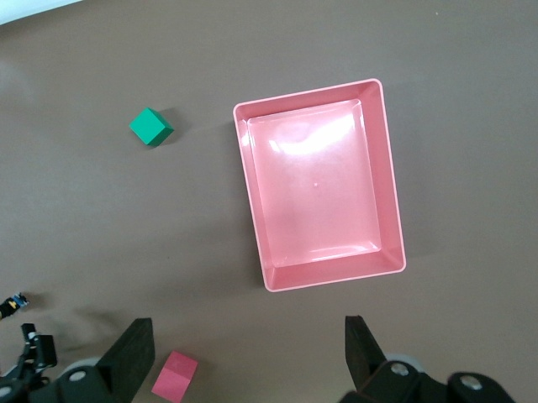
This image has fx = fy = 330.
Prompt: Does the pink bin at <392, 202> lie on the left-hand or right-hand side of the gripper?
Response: right

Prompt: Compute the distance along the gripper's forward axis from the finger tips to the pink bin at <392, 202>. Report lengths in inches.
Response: about 14.9 in

